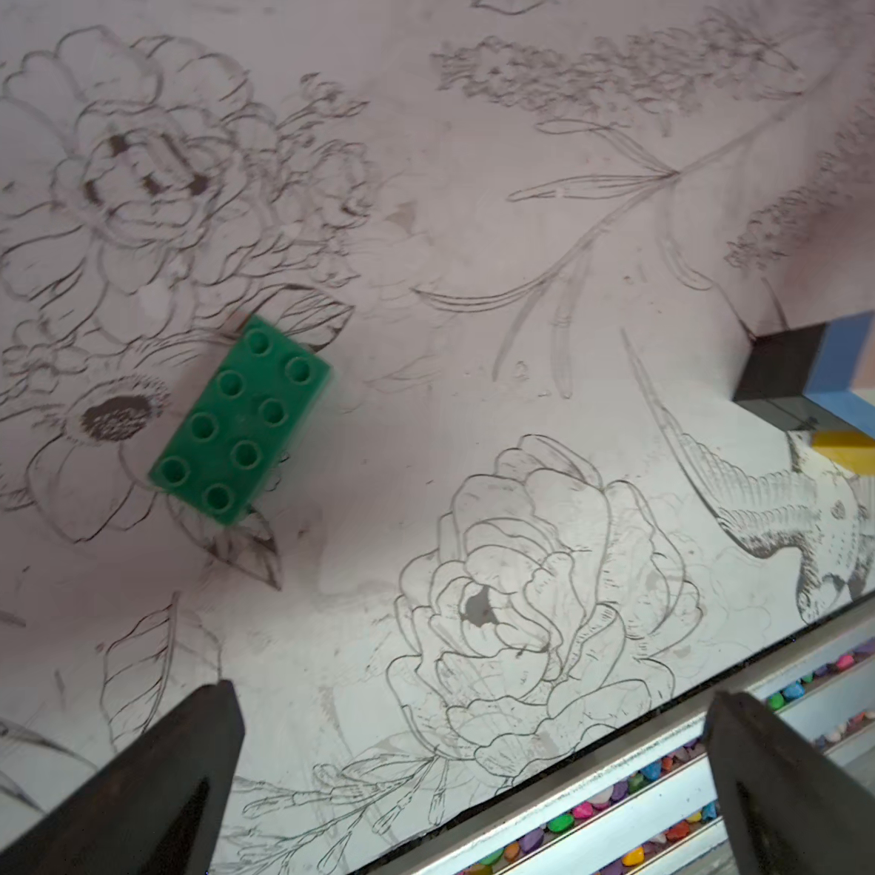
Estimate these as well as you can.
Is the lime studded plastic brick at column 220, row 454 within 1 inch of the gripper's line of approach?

No

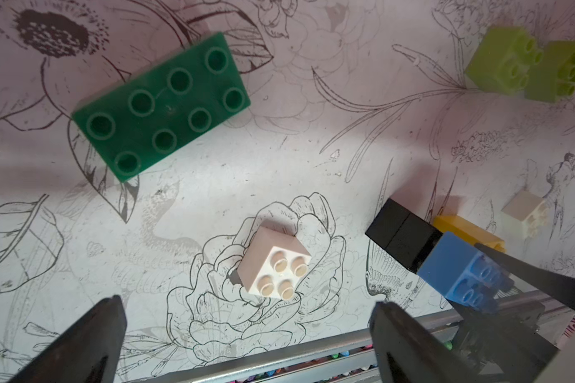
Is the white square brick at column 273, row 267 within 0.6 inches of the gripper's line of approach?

No

